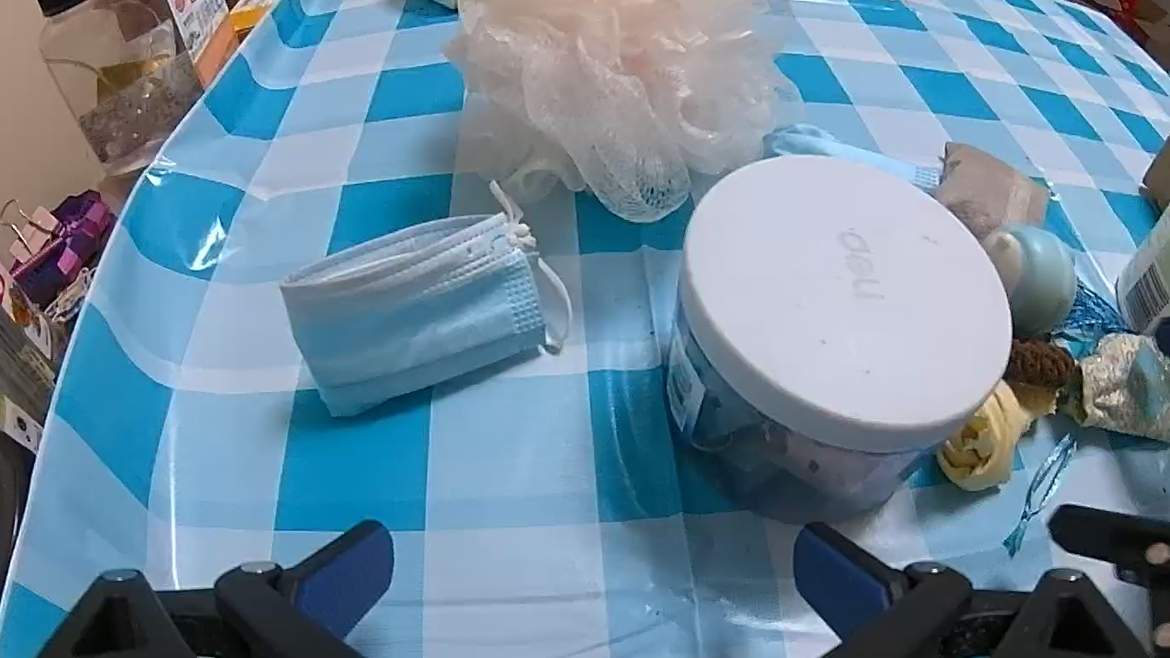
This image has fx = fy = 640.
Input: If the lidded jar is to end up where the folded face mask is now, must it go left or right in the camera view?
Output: left
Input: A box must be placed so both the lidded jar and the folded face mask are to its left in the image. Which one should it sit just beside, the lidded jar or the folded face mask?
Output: the lidded jar
